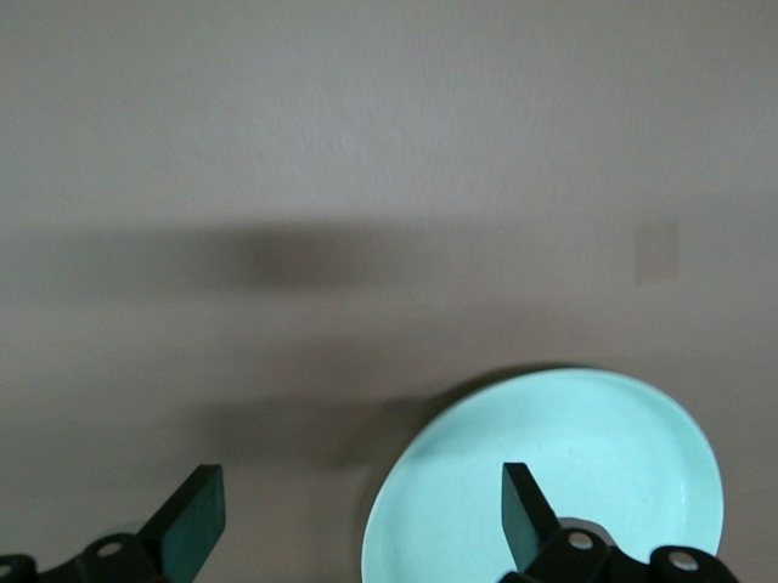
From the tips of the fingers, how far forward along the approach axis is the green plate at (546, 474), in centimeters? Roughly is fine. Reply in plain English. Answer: The approach depth from the fingertips to the green plate at (546, 474) is about 8 cm.
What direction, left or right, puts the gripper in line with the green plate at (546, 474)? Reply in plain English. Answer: In this image, the green plate at (546, 474) sits on the gripper's right.
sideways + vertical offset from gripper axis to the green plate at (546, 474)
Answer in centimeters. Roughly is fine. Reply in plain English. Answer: The alignment correction needed for the green plate at (546, 474) in the gripper frame is 9 cm to the right and 4 cm down.
